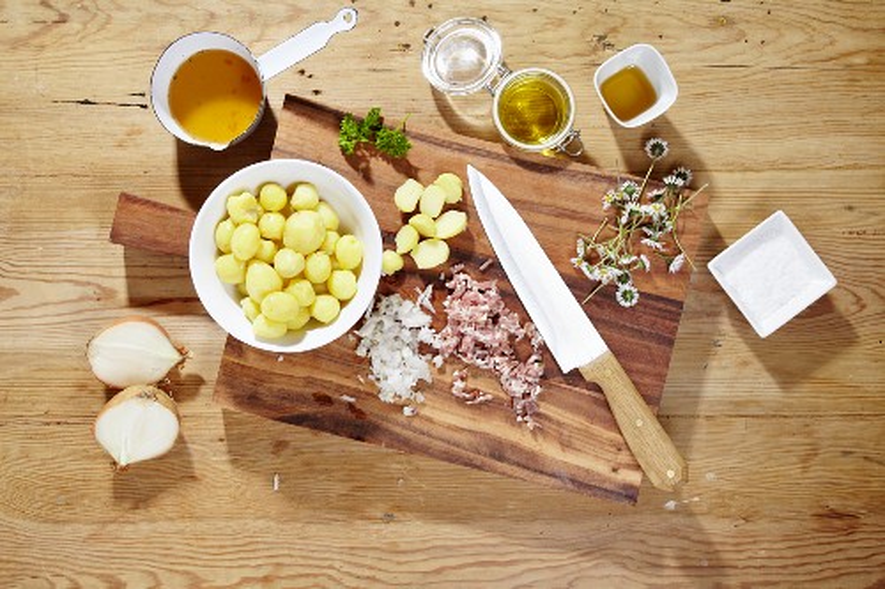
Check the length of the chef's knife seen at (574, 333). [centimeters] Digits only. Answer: 30.7
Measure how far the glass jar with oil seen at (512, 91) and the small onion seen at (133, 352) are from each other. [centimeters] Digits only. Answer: 38.7
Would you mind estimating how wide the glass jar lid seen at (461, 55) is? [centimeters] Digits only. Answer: 7.1
